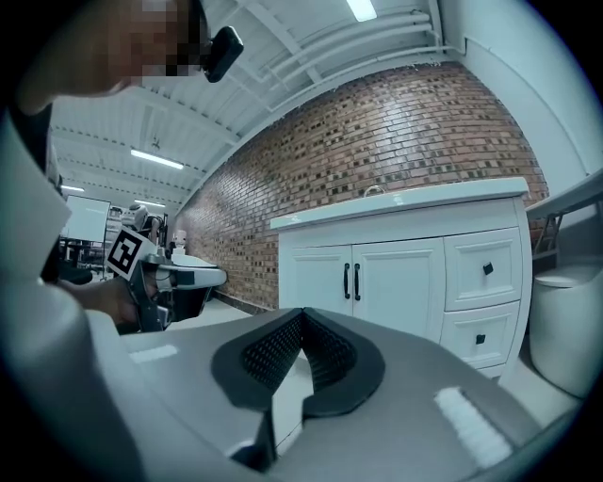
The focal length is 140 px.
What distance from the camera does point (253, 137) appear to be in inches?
67.69

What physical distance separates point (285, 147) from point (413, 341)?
164.1 cm

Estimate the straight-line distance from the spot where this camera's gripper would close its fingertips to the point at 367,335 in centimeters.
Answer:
5.9

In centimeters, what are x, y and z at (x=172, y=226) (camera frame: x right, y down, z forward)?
(-437.8, -44.4, 382.5)

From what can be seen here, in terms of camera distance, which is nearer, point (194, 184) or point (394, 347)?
point (394, 347)

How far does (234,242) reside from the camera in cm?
170.4

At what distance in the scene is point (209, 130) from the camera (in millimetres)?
1669

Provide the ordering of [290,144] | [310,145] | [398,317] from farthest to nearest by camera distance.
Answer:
[290,144] > [310,145] > [398,317]

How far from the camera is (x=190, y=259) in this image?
93.27 inches

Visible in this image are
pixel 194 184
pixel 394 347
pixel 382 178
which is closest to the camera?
pixel 394 347

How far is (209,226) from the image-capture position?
87.55 inches

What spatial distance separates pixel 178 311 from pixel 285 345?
21.2 cm

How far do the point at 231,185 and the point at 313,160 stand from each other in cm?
138.5

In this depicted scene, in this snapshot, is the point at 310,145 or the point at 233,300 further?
the point at 233,300

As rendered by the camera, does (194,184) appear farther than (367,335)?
Yes

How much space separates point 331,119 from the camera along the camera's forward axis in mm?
1035

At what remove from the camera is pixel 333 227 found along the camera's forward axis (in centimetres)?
49.6

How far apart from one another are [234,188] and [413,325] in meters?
2.210

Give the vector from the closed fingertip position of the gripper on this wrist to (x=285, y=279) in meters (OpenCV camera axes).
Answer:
(-0.069, 0.119, 0.495)

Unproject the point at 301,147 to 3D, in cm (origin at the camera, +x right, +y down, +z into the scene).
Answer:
(-1.4, -86.4, 119.7)

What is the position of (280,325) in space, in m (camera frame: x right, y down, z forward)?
(-0.014, 0.054, 0.081)

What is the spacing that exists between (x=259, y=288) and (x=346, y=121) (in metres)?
1.731

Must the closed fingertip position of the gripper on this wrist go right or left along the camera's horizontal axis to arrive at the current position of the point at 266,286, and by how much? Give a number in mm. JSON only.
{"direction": "left", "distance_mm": 347}

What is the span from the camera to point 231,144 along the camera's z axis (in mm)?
2024

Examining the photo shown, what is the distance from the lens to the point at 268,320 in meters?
0.085

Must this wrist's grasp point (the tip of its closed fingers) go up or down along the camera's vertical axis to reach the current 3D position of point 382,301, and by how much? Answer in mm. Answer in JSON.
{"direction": "down", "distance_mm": 136}

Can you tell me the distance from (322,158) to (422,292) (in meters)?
1.106
